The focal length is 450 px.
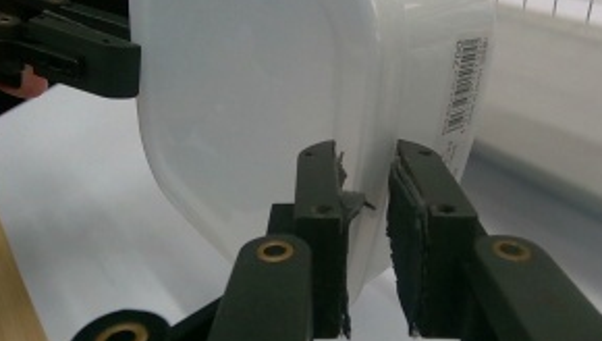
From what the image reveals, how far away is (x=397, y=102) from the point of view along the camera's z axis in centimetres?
10.6

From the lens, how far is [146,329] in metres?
0.059

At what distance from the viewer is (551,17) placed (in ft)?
1.117

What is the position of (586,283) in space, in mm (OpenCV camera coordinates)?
(140, 55, 214)

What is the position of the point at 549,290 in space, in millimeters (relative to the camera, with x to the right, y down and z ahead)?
(34, 16, 61)

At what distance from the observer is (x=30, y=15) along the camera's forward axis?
0.647 ft

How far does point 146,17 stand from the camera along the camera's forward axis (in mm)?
180

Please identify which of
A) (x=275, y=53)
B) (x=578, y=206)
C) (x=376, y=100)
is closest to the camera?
(x=376, y=100)

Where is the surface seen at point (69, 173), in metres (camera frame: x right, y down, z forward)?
(-0.189, 0.002, 0.379)

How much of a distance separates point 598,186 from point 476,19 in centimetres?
15.9

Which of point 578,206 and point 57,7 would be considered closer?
point 57,7

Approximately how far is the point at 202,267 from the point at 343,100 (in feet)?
0.652

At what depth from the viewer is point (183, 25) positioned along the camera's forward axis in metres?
0.169

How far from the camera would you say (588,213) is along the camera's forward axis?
0.238m

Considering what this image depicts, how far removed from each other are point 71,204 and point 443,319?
33.6 centimetres

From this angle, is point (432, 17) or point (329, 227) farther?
point (432, 17)

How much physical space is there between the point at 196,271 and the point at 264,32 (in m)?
0.185

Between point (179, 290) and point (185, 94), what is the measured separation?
13.9 cm

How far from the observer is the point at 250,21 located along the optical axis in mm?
139

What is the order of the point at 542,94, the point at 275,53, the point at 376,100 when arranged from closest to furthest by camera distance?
the point at 376,100 < the point at 275,53 < the point at 542,94

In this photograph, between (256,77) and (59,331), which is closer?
(256,77)

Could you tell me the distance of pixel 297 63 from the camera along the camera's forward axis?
0.125m

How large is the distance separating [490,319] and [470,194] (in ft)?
0.716
